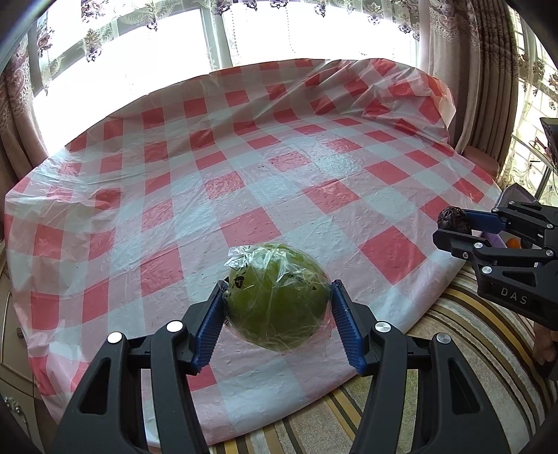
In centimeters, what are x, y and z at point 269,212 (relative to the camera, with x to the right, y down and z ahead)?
(-1.3, -2.4, 25.8)

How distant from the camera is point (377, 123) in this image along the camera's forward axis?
457mm

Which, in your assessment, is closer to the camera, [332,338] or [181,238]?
[332,338]

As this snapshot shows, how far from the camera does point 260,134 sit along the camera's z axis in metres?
0.449

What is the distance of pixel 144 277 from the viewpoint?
0.684 ft

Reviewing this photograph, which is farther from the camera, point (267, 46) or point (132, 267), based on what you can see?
point (267, 46)

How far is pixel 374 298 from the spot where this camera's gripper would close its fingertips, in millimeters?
93

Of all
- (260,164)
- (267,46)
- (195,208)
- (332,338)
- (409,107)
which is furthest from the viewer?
(267,46)

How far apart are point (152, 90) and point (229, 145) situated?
284 mm

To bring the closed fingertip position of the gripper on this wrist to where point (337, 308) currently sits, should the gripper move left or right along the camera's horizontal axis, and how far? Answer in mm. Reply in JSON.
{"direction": "right", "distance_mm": 28}

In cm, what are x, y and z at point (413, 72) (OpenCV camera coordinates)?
(30.6, -36.5, 31.8)

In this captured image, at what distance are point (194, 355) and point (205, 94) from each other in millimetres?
589

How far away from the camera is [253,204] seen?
0.894 feet

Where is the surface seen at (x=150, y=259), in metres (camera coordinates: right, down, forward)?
(-0.159, 0.034, 0.227)

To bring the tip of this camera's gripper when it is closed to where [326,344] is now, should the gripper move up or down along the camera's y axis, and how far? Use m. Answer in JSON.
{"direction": "down", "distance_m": 0.052}

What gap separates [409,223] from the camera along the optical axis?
0.722 feet

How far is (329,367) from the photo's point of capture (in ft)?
0.437

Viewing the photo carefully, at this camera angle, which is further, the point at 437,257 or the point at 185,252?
the point at 185,252

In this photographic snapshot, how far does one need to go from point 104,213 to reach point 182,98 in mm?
346

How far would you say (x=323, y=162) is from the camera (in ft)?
1.077

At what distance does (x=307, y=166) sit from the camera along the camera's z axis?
12.69 inches

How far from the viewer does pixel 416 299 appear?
156mm

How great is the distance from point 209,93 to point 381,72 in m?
0.450

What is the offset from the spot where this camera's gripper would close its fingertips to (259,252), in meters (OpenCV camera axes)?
(-0.010, -0.025, -0.025)

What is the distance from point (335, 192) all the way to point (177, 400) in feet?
0.882

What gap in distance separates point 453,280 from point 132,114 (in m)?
0.696

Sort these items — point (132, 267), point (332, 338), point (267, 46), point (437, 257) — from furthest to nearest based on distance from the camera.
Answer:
point (267, 46) > point (132, 267) > point (437, 257) > point (332, 338)
